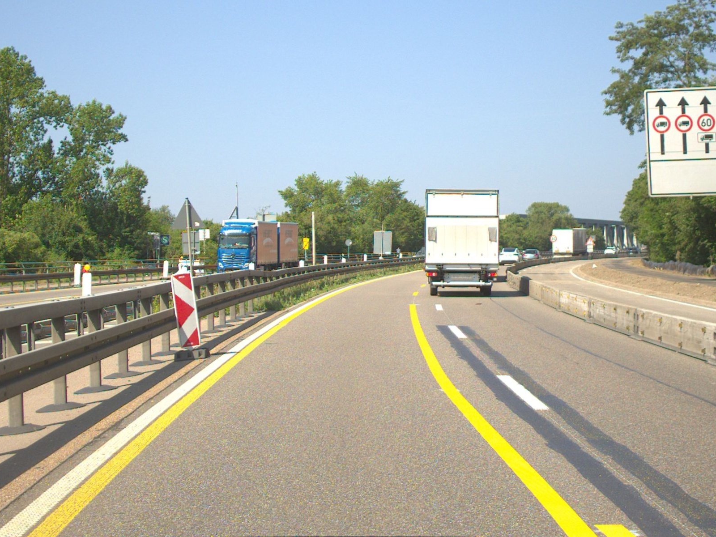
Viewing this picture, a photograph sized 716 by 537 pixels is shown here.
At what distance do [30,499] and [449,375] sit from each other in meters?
9.45

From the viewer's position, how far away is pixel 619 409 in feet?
47.7

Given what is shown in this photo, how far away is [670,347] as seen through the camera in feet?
76.4

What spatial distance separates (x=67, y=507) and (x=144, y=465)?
1.76 metres

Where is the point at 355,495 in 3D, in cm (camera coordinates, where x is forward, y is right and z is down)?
(942, -1, 138)

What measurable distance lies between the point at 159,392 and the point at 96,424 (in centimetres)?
281

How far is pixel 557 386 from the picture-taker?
55.1 feet

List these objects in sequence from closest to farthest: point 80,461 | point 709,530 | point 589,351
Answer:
point 709,530 < point 80,461 < point 589,351

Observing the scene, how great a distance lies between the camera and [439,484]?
985 centimetres

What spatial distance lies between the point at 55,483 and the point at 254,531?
1981mm

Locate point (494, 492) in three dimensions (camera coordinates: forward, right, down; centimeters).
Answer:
(951, 85, 138)

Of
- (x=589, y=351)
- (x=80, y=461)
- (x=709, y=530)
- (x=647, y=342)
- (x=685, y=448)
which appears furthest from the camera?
(x=647, y=342)

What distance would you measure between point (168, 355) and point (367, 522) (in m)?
14.3

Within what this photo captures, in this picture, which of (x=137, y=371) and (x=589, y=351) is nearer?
(x=137, y=371)

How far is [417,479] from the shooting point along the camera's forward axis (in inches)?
394

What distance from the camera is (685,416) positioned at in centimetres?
1391

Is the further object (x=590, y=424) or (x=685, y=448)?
(x=590, y=424)

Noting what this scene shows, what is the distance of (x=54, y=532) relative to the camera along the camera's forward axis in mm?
8118

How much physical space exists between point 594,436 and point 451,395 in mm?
3434

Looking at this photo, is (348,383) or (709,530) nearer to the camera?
(709,530)

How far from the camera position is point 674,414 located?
551 inches

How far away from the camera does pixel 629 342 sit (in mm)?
24502

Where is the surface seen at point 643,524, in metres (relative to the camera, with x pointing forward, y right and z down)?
(8.44, 1.57, 1.40)
